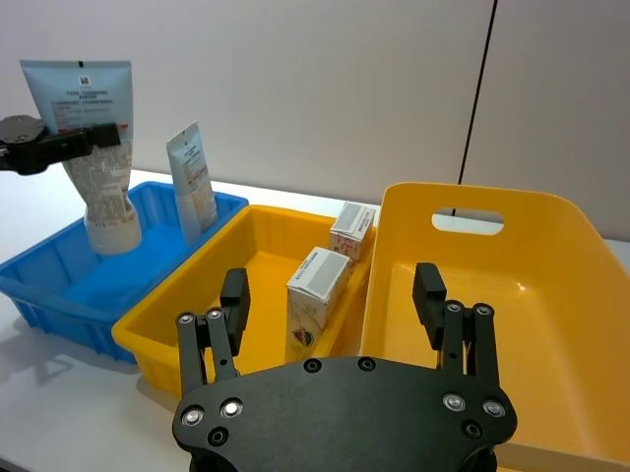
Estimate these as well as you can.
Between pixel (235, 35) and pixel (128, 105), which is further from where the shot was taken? pixel (235, 35)
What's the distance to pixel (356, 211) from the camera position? 377 millimetres
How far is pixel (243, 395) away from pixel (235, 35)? 575 millimetres
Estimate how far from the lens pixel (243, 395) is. 110 millimetres
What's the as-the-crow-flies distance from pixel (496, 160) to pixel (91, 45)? 673 millimetres
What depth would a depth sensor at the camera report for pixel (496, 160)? 542 millimetres
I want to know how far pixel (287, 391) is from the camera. 110 millimetres
